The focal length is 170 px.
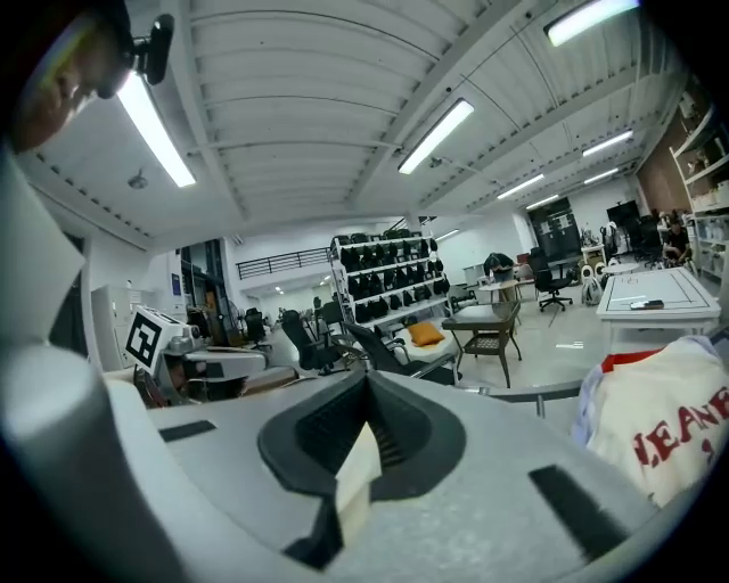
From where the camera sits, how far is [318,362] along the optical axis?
207.4 centimetres

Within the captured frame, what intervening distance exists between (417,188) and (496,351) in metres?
3.29

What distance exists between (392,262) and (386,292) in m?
0.54

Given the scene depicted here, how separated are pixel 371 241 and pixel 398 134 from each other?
160.8cm

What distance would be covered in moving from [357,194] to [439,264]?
2.05m

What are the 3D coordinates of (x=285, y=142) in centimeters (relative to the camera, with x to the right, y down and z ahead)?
(-90.3, -158.6, 147.6)

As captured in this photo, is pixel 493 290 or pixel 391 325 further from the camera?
pixel 391 325

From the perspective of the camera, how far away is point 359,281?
2.56 m

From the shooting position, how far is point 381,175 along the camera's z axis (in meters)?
2.57

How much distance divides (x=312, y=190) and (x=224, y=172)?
4.526 feet

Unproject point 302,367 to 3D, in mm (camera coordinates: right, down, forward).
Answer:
(-851, 1096, 2075)

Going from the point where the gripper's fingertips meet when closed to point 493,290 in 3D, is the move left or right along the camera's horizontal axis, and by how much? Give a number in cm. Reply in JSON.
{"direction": "right", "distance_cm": 194.6}

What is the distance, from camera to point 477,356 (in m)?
1.85

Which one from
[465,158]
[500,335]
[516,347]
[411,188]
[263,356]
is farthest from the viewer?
[411,188]

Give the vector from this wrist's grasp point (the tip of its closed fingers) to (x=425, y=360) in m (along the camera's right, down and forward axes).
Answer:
(0.753, 0.901, 1.892)

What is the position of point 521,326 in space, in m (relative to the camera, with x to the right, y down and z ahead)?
(2.439, 0.651, 2.119)

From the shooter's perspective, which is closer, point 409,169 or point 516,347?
point 516,347

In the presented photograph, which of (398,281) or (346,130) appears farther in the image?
(398,281)

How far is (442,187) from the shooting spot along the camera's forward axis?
329.5 centimetres

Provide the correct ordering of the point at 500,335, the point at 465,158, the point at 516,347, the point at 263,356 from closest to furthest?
the point at 263,356 → the point at 500,335 → the point at 516,347 → the point at 465,158

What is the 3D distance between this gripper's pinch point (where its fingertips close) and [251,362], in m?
0.18

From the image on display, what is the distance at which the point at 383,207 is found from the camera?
138.01 inches

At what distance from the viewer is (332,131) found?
1522 mm

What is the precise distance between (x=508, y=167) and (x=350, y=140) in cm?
348.3

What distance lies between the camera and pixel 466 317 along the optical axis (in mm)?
1543

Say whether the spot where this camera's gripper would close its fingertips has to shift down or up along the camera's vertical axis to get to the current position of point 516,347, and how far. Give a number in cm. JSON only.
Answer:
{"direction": "down", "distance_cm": 61.4}

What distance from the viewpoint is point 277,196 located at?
2.39m
